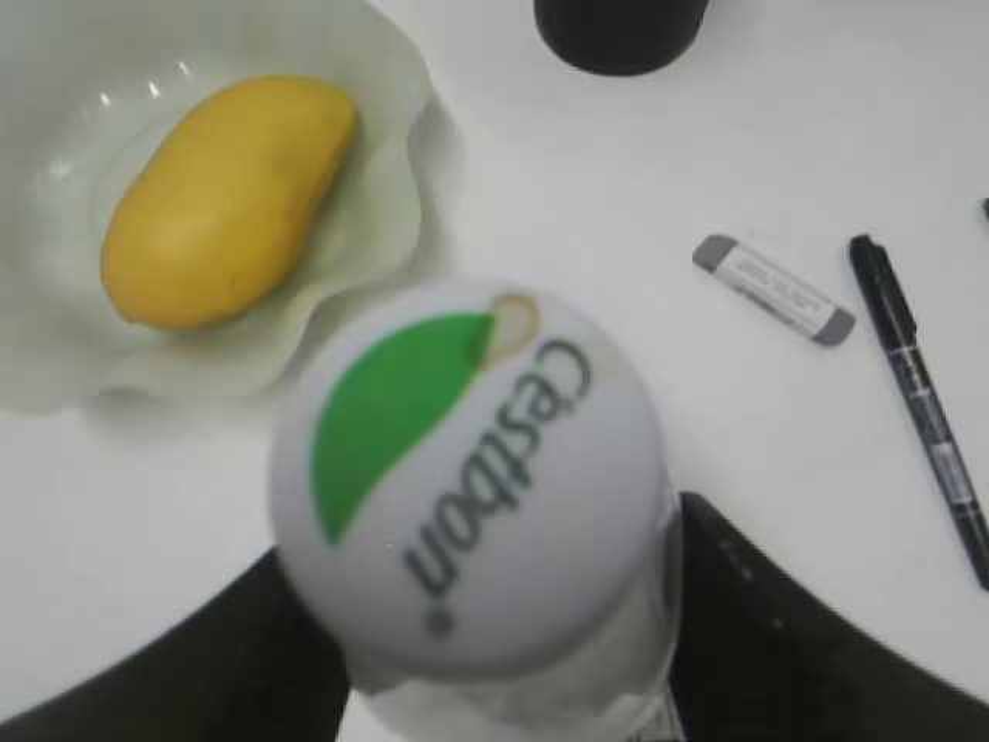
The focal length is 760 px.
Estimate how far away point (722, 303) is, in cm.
30.5
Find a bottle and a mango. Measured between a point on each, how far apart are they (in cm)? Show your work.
Bottle: at (606, 37), depth: about 31.7 cm
Mango: at (207, 232), depth: about 26.6 cm
Gap across the image: about 17.1 cm
Depth gap = 31.7 - 26.6 = 5.1 cm
Total distance = sqrt(gap across the image^2 + depth gap^2) = sqrt(17.1^2 + 5.1^2) = 17.8 cm
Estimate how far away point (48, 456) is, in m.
0.299
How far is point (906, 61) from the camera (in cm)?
33.3
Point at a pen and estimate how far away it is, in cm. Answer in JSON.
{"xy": [893, 323], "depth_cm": 29.3}
